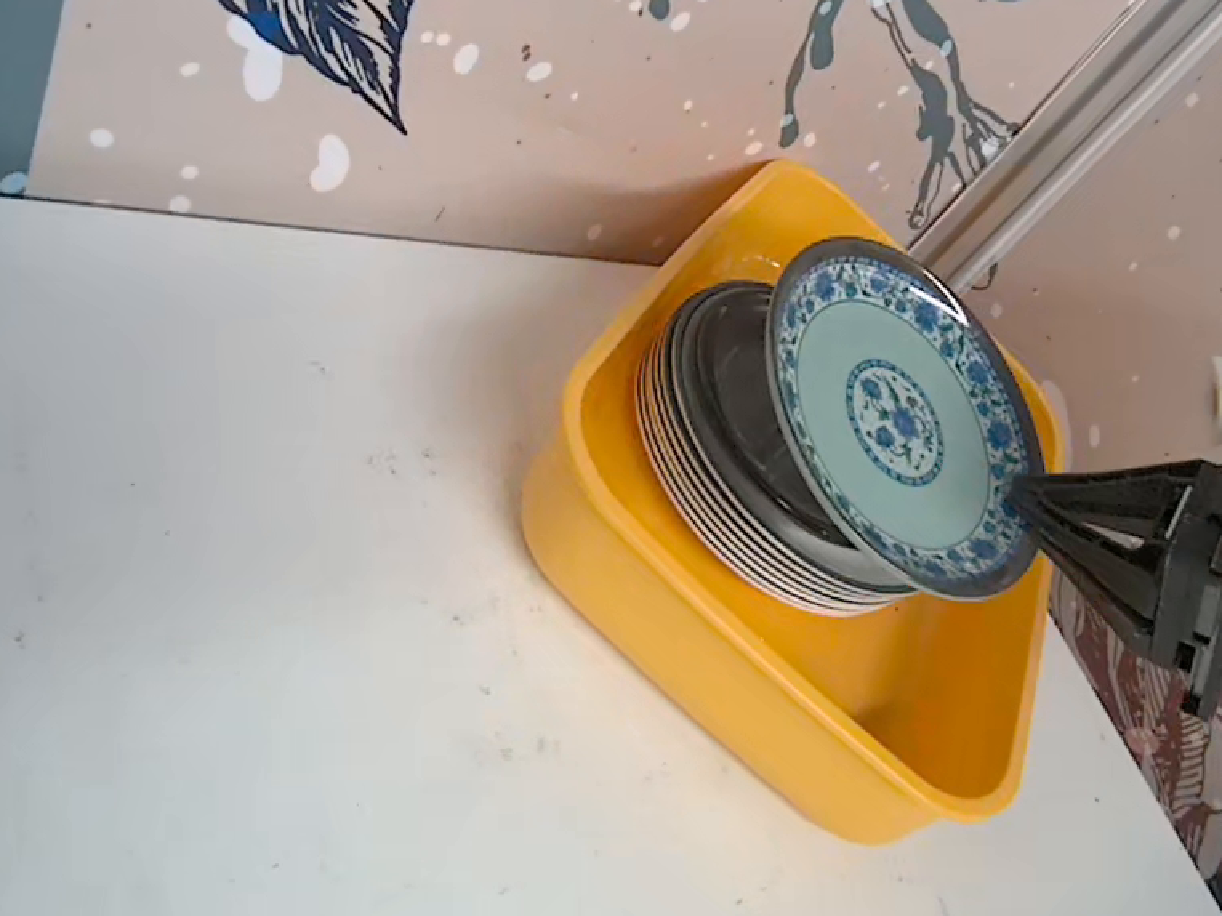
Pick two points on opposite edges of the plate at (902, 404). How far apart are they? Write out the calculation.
True size ≈ 15.5 cm
Opposite edges: (788, 266), (1023, 571)
Apparent size = sqrt((1023 - 788)^2 + (571 - 266)^2) = 385 px
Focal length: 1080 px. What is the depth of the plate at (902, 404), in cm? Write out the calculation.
Depth = focal length * true size / apparent size = 1080 * 15.5 / 385 = 43.5 cm
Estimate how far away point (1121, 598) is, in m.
0.42
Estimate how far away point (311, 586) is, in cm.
38.7
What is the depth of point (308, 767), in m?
0.35
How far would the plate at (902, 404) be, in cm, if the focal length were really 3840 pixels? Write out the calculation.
Depth = focal length * true size / apparent size = 3840 * 15.5 / 385 = 154.6 cm
